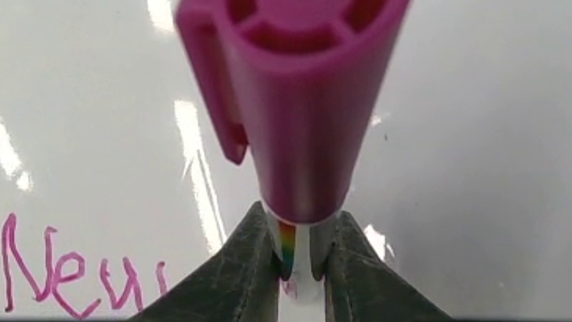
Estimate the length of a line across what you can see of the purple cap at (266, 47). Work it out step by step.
Physical span ≈ 1.7 cm
Endpoints: (176, 18), (380, 84)
Span in the image = √((380 - 176)² + (84 - 18)²) = 214 px
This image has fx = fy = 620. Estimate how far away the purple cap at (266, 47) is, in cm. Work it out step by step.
Distance from the camera = focal length × physical span / span in the image = 620 × 1.7 / 214 = 4.9 cm
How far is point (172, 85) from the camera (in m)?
0.197
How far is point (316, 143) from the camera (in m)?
0.060
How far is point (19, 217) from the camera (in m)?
0.228
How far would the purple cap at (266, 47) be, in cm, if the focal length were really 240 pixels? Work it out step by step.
Distance from the camera = focal length × physical span / span in the image = 240 × 1.7 / 214 = 1.9 cm
